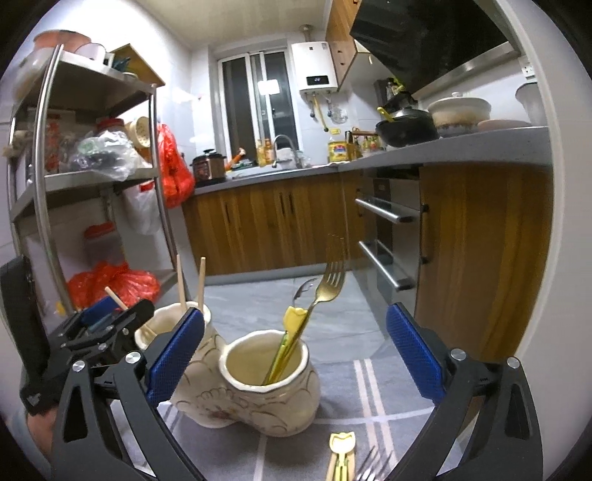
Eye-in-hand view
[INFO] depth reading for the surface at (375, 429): 16 cm.
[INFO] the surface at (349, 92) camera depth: 165 cm.
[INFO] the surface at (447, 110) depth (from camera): 50 cm.
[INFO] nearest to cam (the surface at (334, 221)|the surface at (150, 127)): The surface at (150, 127).
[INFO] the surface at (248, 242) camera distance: 165 cm.
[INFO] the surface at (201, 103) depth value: 171 cm.
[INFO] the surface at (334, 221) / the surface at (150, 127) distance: 128 cm.
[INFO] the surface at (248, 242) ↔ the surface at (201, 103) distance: 143 cm.
